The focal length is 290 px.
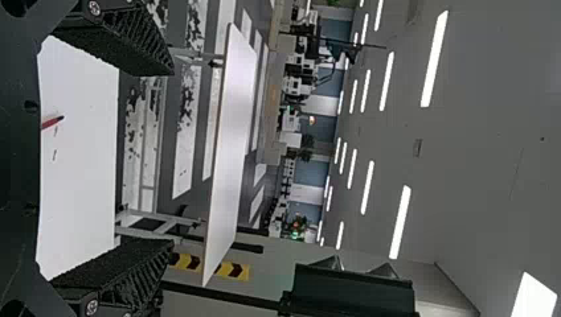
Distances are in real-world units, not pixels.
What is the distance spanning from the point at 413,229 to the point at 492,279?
1.544 meters

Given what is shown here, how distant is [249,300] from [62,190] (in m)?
1.428

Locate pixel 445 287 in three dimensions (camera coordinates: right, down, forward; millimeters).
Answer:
(1512, 1200, 2614)

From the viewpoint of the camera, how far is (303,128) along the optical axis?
10.836m

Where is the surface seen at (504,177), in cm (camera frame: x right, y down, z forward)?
(176.0, 16.1, 223.3)

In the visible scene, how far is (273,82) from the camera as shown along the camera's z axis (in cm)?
675.4

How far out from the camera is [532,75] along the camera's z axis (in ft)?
6.911

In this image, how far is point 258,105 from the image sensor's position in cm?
607.5

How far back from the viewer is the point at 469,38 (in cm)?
310.7

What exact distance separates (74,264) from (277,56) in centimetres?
663.1

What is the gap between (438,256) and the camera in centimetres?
303.9

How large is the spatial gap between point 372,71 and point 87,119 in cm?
785.0

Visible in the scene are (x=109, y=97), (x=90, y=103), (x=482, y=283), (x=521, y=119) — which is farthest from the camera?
(x=482, y=283)

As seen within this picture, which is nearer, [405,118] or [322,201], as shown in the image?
[405,118]

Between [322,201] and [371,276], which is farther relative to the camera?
[322,201]

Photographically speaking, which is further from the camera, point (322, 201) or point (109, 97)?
point (322, 201)

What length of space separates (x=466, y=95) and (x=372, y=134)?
3.711 m

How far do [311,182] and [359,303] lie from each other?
9.375 metres

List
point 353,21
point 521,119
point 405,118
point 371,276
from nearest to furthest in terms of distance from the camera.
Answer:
1. point 371,276
2. point 521,119
3. point 405,118
4. point 353,21

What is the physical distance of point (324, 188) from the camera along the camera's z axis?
36.133 feet

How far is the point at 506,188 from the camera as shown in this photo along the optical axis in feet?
7.231

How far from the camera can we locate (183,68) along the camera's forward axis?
240.5 cm

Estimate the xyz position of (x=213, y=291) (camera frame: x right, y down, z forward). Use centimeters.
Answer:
(-38.9, 78.1, 165.8)
